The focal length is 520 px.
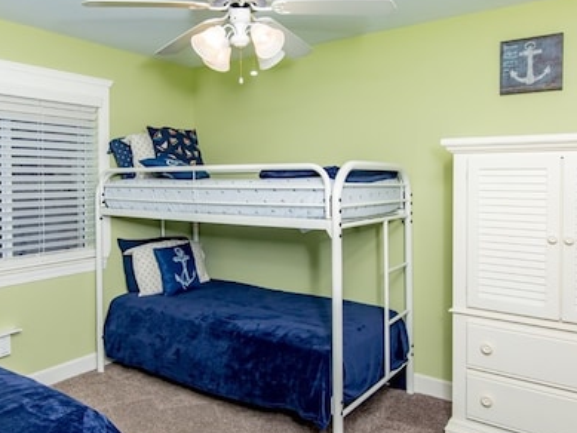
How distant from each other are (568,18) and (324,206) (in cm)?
161

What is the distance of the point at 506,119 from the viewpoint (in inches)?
118

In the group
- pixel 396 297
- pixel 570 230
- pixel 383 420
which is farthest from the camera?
pixel 396 297

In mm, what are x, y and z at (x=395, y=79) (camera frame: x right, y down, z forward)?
(652, -844, 3340)

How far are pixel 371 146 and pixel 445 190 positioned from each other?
1.85ft

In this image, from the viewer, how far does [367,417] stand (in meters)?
2.88

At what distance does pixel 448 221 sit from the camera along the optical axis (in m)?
3.18

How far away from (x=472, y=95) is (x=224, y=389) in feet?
7.16

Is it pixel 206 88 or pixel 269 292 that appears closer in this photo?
pixel 269 292

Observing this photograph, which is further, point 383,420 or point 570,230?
point 383,420

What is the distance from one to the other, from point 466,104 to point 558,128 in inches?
19.5

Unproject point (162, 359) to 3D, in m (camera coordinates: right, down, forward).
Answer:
(-0.79, 0.90, 3.16)

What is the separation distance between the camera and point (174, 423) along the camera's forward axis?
273 cm

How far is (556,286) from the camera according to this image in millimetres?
2437

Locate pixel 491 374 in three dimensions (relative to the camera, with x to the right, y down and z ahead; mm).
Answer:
(986, 774, 2586)

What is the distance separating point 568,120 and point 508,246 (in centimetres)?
80

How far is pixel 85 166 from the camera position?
139 inches

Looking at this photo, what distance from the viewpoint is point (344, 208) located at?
2.53 metres

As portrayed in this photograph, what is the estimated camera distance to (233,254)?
13.2ft

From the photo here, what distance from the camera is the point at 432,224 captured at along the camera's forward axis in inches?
127

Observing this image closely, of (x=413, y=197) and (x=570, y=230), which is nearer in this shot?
(x=570, y=230)

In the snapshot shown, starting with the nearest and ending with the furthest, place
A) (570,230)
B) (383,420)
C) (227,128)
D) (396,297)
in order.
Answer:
(570,230)
(383,420)
(396,297)
(227,128)

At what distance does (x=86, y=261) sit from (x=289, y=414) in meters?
1.73
